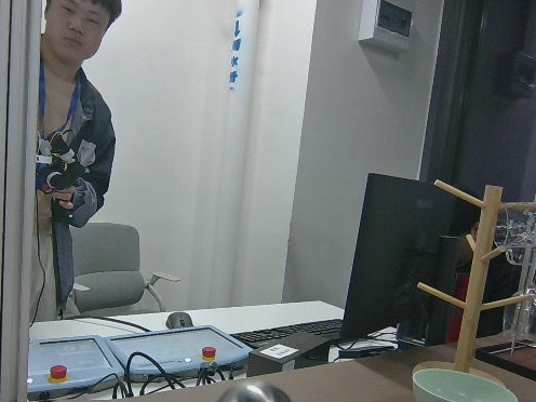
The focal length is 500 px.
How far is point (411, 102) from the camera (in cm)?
275.2
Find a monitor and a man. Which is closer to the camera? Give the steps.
Monitor: pixel (405, 246), depth ≈ 106.9 cm
Man: pixel (74, 111), depth ≈ 147.4 cm
Comparison: 106.9 < 147.4
Closer to the camera: monitor
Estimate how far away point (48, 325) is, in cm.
127.2
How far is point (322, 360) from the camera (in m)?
1.13
